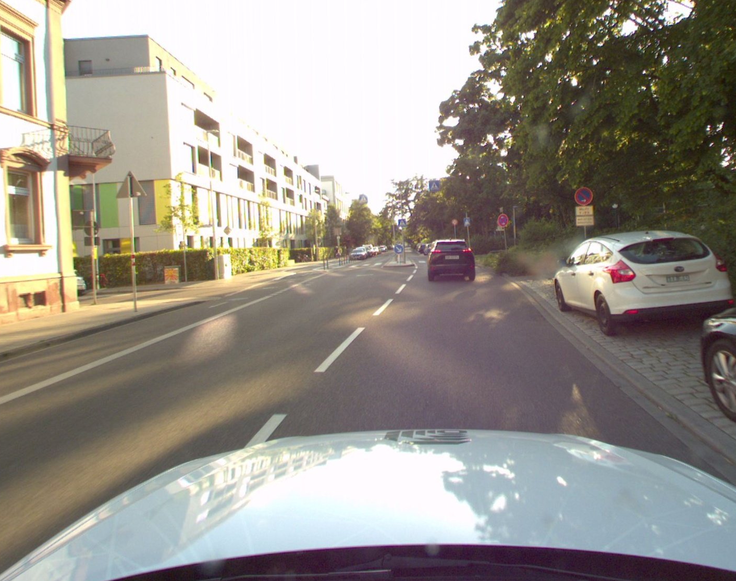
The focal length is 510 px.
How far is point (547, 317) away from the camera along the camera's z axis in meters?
9.41

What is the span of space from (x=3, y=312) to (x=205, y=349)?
837 cm

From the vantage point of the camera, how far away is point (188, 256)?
1247 inches

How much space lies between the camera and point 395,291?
15346 millimetres

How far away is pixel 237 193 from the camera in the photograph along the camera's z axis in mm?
48058

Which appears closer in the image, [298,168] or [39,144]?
[39,144]

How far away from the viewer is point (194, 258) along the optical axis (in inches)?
1201

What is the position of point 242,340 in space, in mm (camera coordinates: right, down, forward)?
(-2007, 789, 8737)

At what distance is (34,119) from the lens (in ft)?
48.4

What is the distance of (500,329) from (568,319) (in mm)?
1359

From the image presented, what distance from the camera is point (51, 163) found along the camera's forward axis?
1545 cm

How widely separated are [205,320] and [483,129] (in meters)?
14.4

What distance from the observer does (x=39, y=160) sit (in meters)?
14.8

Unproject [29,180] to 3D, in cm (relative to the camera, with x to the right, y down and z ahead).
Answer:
(-926, -308, 1487)

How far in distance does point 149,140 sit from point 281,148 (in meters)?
41.2

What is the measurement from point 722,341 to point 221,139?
45.5 meters

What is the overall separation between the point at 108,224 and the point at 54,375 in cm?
3118

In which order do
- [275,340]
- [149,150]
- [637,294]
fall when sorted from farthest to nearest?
[149,150], [275,340], [637,294]

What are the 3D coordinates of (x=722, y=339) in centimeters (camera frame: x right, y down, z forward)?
(285, 39, 382)

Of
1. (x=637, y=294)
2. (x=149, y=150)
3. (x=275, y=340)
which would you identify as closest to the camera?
(x=637, y=294)

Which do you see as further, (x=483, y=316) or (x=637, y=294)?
(x=483, y=316)

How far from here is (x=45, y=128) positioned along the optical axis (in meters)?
15.3

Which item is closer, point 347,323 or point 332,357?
point 332,357
